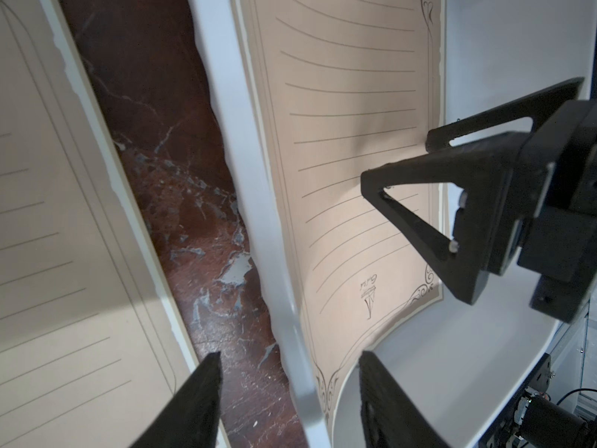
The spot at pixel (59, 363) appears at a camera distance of 0.105 m.
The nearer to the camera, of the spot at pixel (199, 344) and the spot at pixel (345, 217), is the spot at pixel (199, 344).
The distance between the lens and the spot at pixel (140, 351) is 0.121 m.
